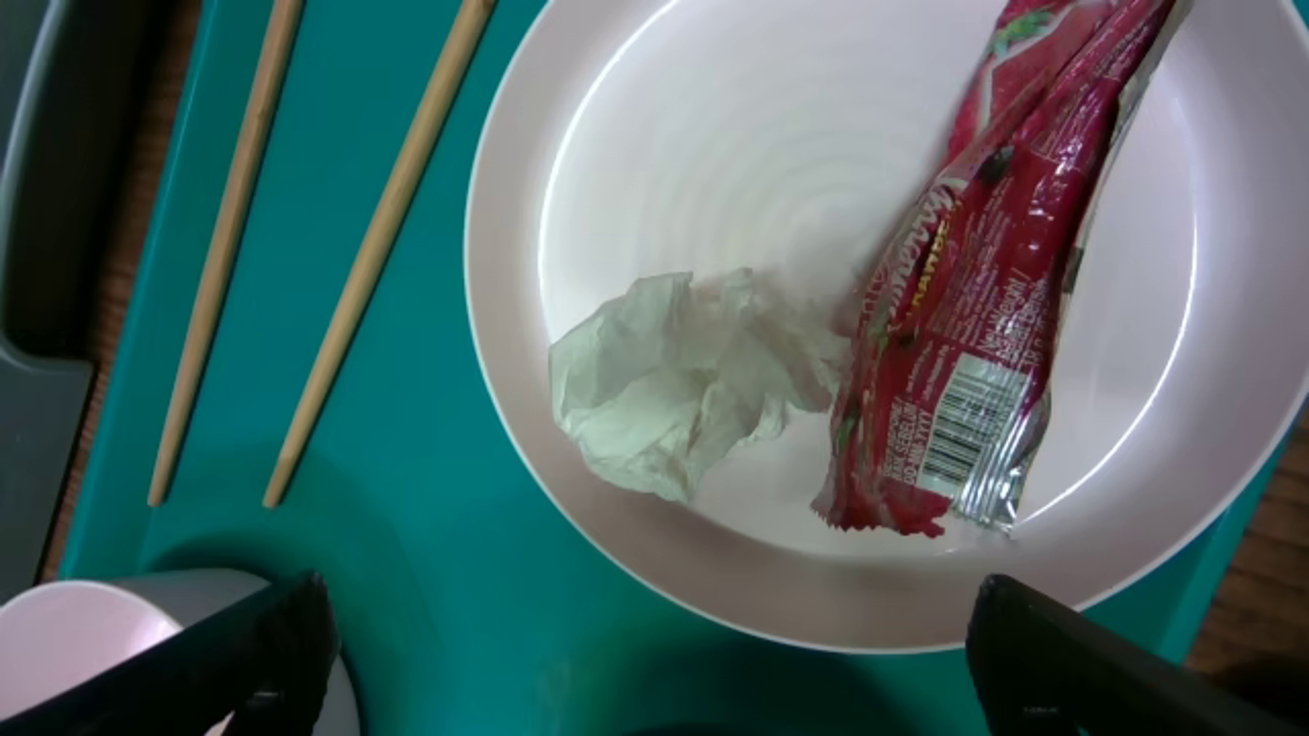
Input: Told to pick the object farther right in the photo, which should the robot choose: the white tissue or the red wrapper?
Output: The red wrapper
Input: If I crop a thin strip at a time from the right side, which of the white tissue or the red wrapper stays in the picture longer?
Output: The white tissue
